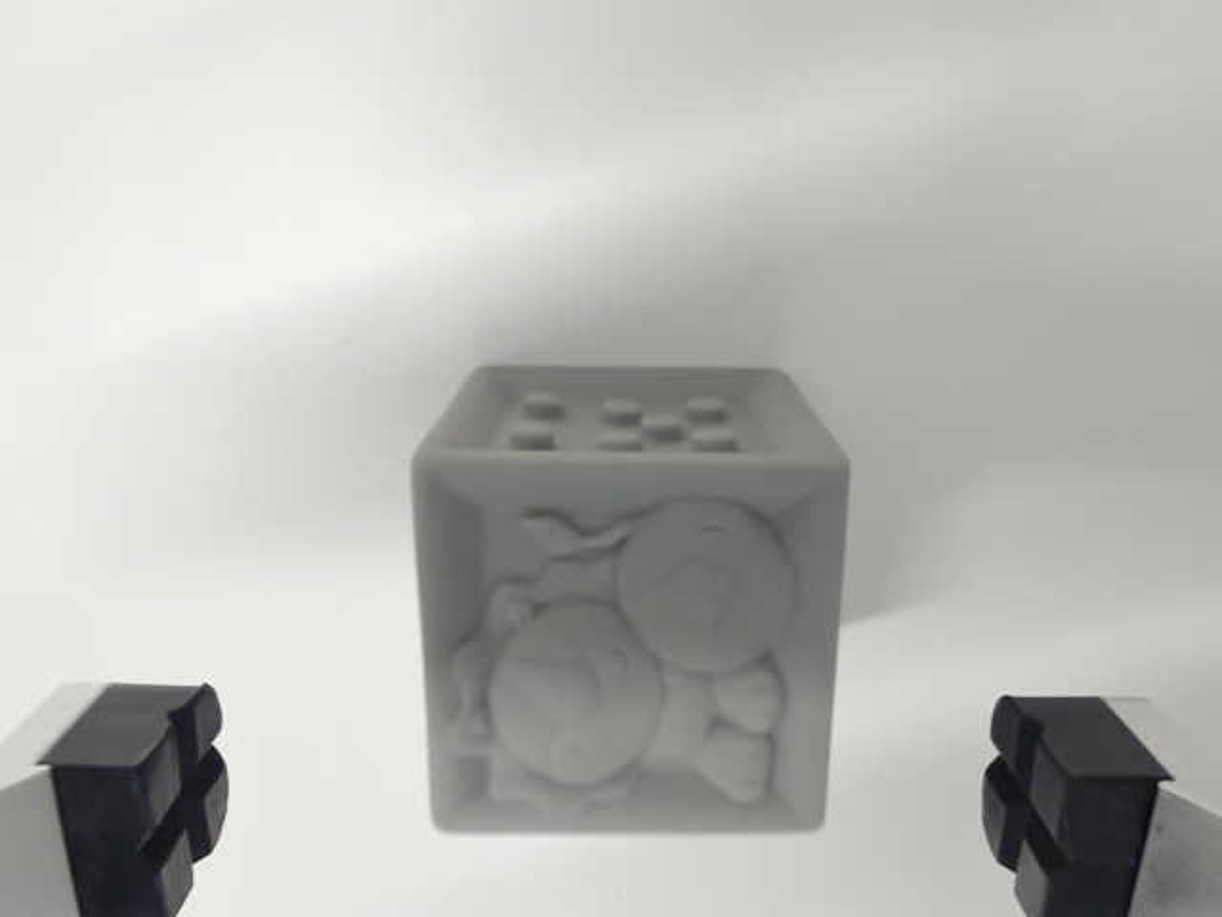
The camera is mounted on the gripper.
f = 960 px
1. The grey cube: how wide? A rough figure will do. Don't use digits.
Five centimetres.
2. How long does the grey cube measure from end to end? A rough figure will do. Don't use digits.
Eight centimetres.
